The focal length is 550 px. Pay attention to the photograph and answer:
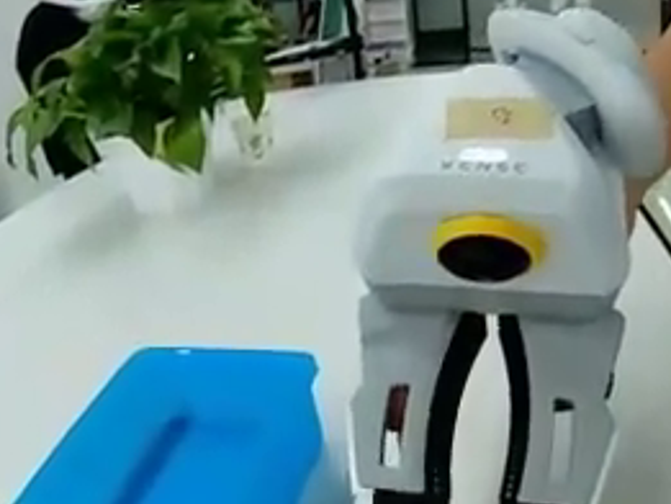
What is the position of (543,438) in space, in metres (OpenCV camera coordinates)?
(0.060, 0.054, 0.143)

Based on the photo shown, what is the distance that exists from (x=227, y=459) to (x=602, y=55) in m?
0.265

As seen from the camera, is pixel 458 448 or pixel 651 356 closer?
pixel 458 448

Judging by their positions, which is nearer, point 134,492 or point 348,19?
point 134,492

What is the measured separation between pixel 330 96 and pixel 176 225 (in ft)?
3.183

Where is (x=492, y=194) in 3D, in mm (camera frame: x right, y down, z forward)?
(34, -13, 115)

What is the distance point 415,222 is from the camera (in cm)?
12.5

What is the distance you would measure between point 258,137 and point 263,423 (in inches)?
25.04

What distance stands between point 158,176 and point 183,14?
236 mm

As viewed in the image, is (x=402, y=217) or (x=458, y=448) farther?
(x=458, y=448)

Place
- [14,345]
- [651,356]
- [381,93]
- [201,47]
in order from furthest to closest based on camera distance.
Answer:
[381,93], [201,47], [14,345], [651,356]

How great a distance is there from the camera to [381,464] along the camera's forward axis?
0.156 m

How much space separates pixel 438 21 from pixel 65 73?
543.7cm

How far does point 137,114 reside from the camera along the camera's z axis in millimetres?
628

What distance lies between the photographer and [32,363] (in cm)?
43.5

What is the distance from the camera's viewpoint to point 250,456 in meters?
0.281

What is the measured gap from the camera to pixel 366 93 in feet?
4.849

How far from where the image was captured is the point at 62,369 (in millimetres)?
415

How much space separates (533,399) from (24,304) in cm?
60.1

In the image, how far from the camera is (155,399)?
30.8cm

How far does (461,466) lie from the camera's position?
25.0cm

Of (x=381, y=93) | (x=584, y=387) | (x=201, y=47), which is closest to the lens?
(x=584, y=387)

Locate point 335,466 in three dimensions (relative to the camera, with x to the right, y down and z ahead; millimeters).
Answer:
(-3, 111, 268)
